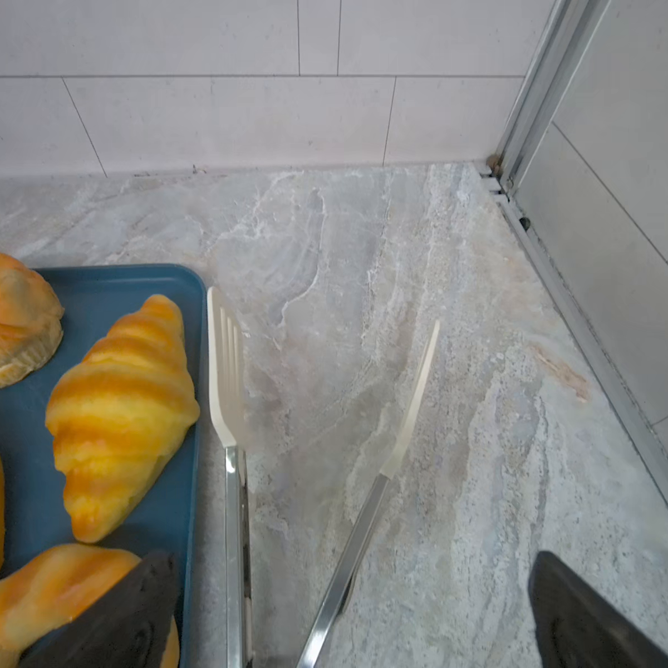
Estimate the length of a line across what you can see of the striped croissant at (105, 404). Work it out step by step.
Physical size ≈ 7.4 cm
Opposite edges: (66, 373), (171, 456)
Apparent size = √((171 - 66)² + (456 - 373)²) = 134 px
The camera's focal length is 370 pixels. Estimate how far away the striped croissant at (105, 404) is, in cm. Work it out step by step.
Depth = focal length × physical size / apparent size = 370 × 7.4 / 134 = 20.4 cm
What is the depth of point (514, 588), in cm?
22.0
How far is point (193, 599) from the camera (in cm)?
20.5
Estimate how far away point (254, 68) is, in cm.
35.1
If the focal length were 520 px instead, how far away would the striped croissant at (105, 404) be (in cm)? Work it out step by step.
Depth = focal length × physical size / apparent size = 520 × 7.4 / 134 = 28.7 cm
